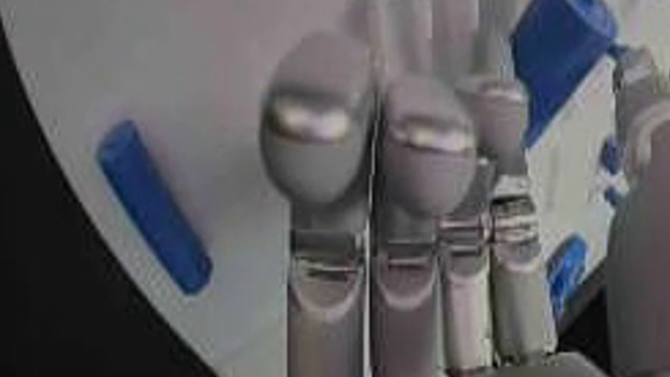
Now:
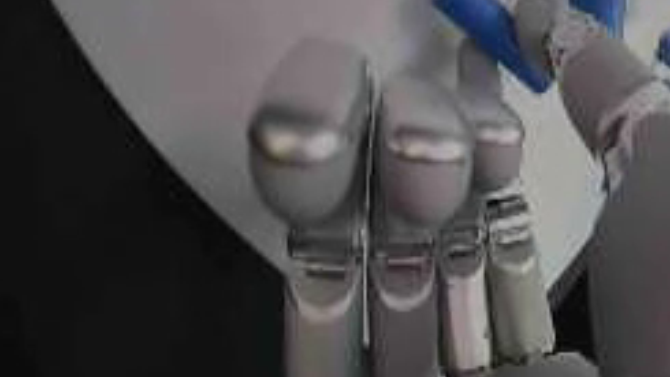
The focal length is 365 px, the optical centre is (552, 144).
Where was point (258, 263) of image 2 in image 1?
[142, 298]
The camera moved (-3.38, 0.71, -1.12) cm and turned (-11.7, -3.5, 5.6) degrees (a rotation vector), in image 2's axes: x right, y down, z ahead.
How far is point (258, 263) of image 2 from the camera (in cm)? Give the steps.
In image 1: (142, 298)
Lens distortion: too large to triangulate
Estimated depth ≈ 11.1 cm
